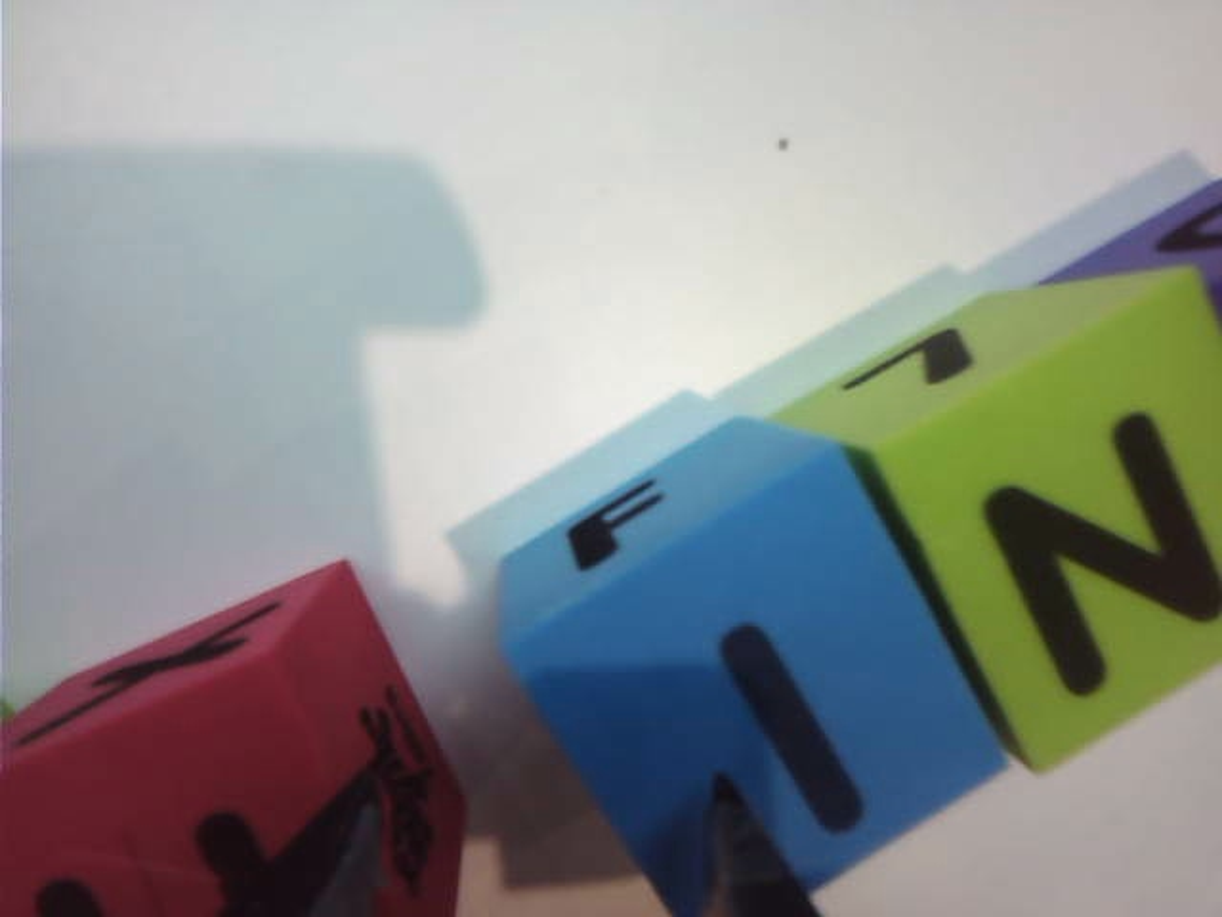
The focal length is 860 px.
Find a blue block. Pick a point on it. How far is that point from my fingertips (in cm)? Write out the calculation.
Where the fingertips would meet: at (542, 808), depth ~ 9.5 cm
Blue block: at (728, 619), depth ~ 10.6 cm
Ahead = object depth - fingertip depth = 10.6 - 9.5 = 1.1 cm
Right of the fingertips ~ 2.2 cm
Down from the fingertips ~ -1.8 cm
Straight-line distance = sqrt(ahead**2 + right**2 + down**2) = sqrt(1.1**2 + 2.2**2 + (-1.8)**2) = 3.0 cm
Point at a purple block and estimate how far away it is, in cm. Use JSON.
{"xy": [1186, 234], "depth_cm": 13.9}
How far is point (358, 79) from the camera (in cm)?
14.0
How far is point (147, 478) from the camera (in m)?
0.143
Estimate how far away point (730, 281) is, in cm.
15.2
